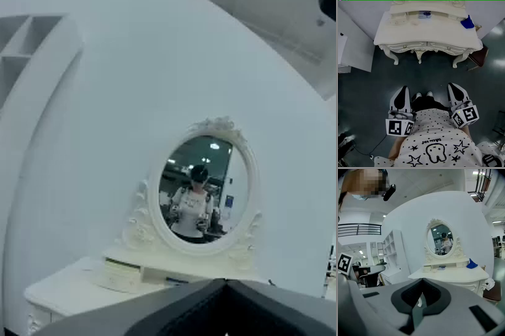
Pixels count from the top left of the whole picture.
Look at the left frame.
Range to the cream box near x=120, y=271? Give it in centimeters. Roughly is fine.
67 centimeters or so.

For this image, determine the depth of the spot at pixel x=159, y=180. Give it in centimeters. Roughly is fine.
It's roughly 89 centimeters from the lens.

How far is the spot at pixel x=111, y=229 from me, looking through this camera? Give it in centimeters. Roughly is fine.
90 centimeters or so.

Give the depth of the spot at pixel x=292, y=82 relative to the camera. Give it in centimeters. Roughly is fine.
The spot at pixel x=292, y=82 sits about 106 centimeters away.

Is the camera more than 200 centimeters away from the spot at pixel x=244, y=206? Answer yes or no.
No.

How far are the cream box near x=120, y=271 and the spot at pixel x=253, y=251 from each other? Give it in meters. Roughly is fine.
I get 0.61 meters.

